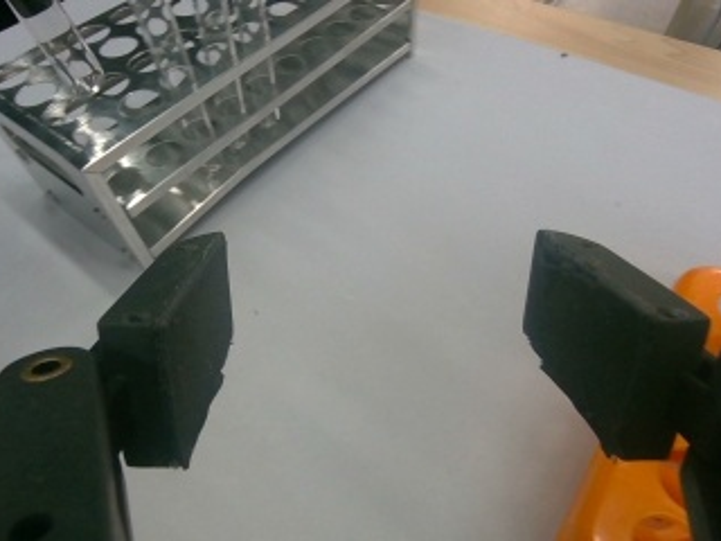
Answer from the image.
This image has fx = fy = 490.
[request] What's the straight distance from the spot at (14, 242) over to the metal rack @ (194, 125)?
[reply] About 0.127 m.
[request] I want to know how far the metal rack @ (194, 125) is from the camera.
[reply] About 0.235 m.
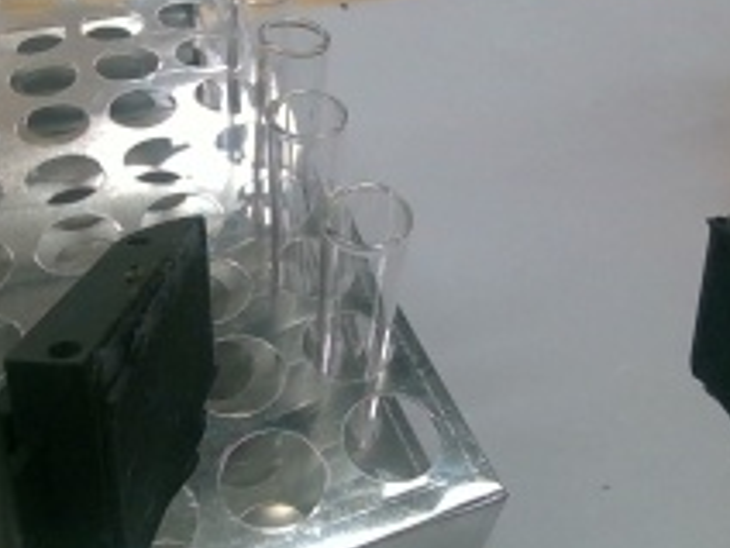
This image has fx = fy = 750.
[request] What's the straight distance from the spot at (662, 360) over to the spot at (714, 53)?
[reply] About 0.218 m.
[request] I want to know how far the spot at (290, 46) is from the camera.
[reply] About 0.164 m.
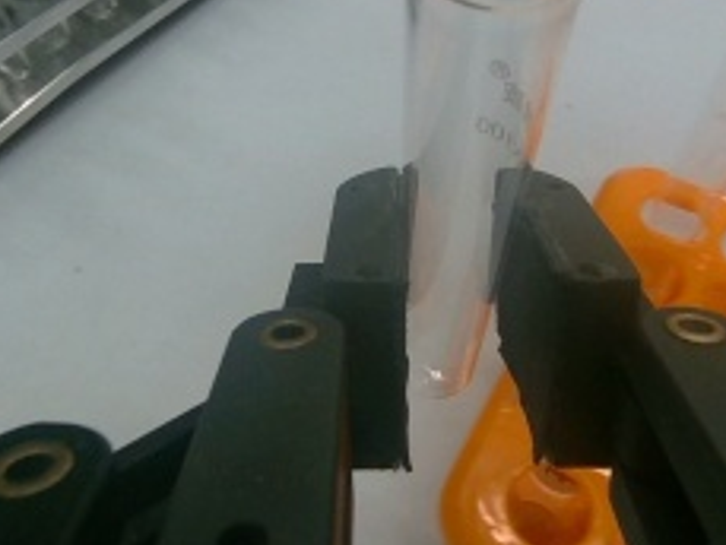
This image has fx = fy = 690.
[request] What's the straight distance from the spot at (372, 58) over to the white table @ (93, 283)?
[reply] About 0.149 m.
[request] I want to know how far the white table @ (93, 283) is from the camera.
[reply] About 0.239 m.
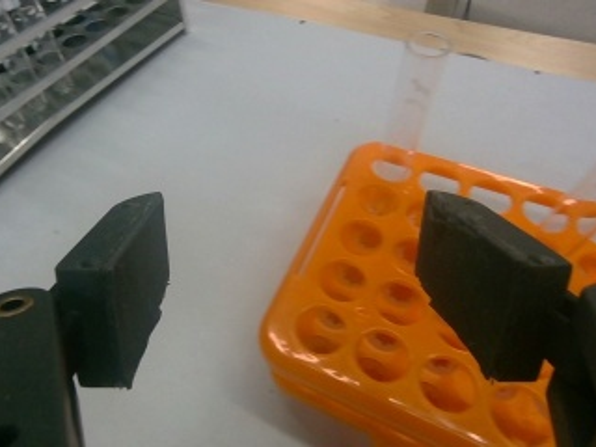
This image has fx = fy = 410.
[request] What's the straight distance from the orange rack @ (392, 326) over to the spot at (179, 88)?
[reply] About 0.255 m.
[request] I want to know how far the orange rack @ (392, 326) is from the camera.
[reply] About 0.149 m.
